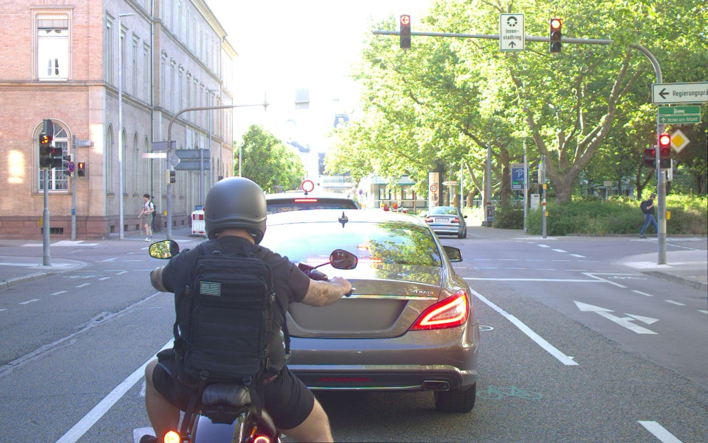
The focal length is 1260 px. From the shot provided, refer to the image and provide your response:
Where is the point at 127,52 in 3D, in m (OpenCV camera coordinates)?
(-9.09, -6.62, 51.31)

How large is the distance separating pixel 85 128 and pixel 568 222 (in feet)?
69.0

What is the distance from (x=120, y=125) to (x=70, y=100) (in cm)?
245

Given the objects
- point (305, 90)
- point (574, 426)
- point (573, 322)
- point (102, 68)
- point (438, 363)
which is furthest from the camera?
point (305, 90)

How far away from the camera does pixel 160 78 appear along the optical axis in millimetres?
59948

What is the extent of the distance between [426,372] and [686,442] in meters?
1.76

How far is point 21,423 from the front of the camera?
8.80 metres

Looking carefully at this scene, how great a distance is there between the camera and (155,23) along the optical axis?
5814 centimetres

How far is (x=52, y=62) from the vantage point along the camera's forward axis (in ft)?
160

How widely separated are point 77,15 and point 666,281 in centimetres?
2999

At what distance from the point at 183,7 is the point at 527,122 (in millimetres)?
20891

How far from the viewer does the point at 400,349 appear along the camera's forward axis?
8.00 metres

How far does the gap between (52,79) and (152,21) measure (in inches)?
379

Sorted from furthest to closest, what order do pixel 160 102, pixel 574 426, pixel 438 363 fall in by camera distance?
pixel 160 102 > pixel 574 426 > pixel 438 363

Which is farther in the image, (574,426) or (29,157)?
(29,157)

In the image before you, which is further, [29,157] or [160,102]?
[160,102]

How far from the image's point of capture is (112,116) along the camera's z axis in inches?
1901

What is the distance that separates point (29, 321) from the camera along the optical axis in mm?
16371

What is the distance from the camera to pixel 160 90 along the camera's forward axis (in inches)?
2360

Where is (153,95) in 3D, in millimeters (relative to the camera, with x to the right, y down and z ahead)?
(-9065, -5536, 57745)

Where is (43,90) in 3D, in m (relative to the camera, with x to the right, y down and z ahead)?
(-11.77, -4.78, 48.31)

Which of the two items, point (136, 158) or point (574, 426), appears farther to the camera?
point (136, 158)

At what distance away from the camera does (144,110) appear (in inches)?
2175
